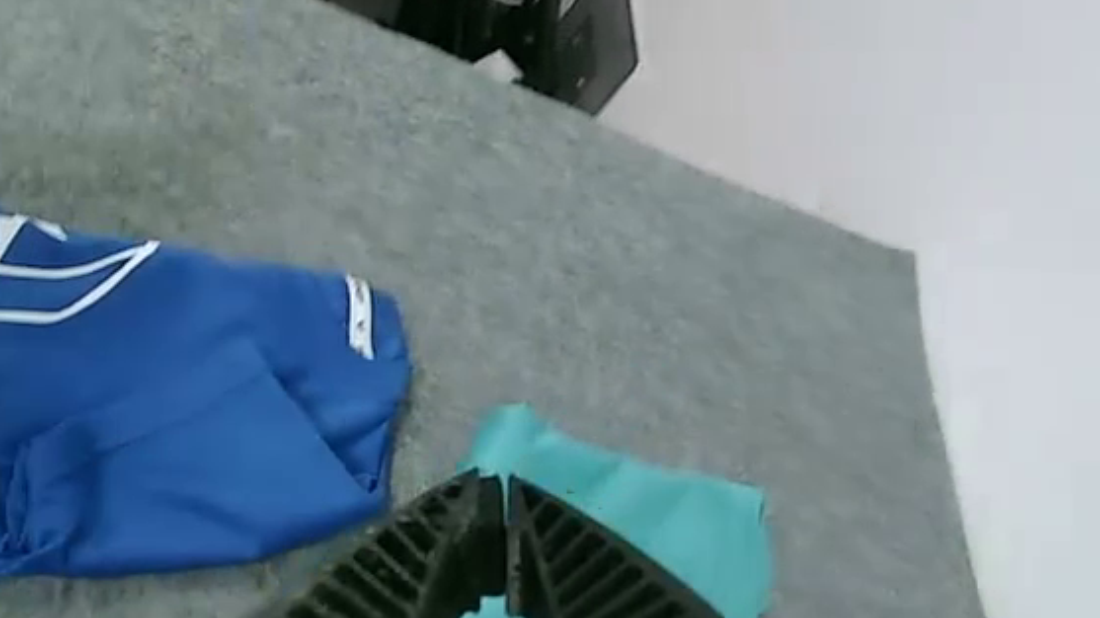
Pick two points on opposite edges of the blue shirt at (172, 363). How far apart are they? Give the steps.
Actual size ~ 13.5 cm
Edge pixels: (172, 249), (172, 569)
Size in the image = 569 - 249 = 320 px
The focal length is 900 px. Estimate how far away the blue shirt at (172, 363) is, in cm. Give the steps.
Distance = focal length * actual size / size in the image = 900 * 13.5 / 320 = 38.0 cm
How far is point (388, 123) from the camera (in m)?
0.516
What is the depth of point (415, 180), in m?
0.507
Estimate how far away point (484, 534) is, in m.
0.127
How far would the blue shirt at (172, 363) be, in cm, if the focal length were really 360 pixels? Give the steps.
Distance = focal length * actual size / size in the image = 360 * 13.5 / 320 = 15.2 cm
